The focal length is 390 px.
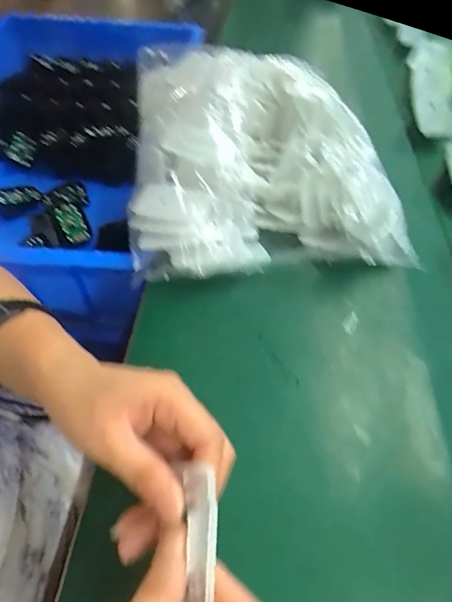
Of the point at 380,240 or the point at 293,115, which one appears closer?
the point at 380,240

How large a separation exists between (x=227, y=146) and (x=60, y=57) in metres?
0.56

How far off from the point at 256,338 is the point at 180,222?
12.4 cm

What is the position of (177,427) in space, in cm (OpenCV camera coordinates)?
(-2.6, 6.9, 21.1)

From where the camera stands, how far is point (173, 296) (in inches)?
14.07

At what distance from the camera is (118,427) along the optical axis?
0.21 meters

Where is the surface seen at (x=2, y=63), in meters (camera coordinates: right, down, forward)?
(-0.360, -0.382, 0.624)

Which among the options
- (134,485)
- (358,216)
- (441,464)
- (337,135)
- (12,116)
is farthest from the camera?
(12,116)

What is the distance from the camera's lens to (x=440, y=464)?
264 millimetres

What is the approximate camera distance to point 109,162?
637 millimetres

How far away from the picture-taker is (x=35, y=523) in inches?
12.27

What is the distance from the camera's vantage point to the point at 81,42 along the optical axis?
0.72m

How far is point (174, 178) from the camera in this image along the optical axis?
0.36m

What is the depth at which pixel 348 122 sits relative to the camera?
36.4 centimetres

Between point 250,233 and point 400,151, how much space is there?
0.752 feet

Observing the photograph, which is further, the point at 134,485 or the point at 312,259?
the point at 312,259

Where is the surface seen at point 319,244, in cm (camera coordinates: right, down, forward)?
(9.0, -5.5, 37.6)

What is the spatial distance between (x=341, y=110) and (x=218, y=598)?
39.1 cm

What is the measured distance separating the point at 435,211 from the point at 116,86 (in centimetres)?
56.2

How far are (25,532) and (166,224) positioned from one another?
0.900 ft

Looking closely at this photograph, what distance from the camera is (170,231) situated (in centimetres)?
35.2

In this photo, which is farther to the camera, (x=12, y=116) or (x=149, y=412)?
(x=12, y=116)

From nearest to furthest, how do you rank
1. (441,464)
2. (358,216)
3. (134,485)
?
(134,485)
(441,464)
(358,216)
